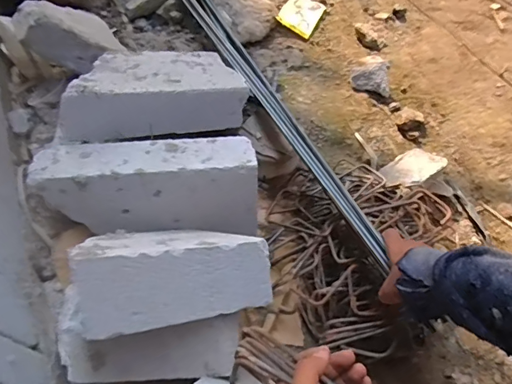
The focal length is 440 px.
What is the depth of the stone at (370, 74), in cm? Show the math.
Edge pixels: (375, 55), (375, 93)
True size ≈ 8.7 cm
Apparent size = 93 − 55 = 38 px
Distance = focal length × true size / apparent size = 440 × 8.7 / 38 = 100.7 cm
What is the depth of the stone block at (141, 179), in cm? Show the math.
Edge pixels: (27, 185), (256, 185)
True size ≈ 34.0 cm
Apparent size = 256 − 27 = 229 px
Distance = focal length × true size / apparent size = 440 × 34.0 / 229 = 65.3 cm
